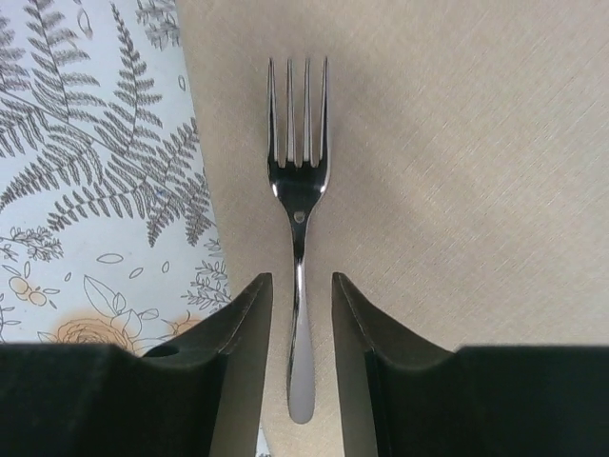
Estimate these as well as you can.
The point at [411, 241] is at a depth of 174 millimetres.
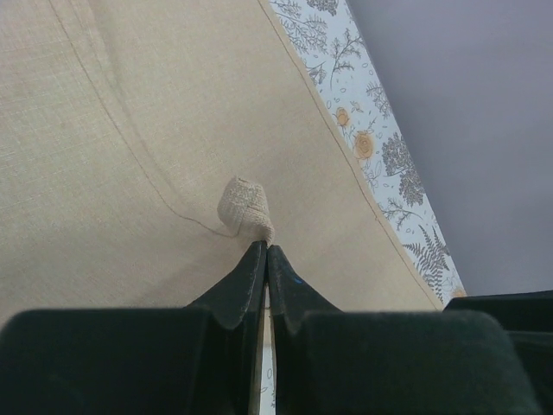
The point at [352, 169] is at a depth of 343 millimetres.
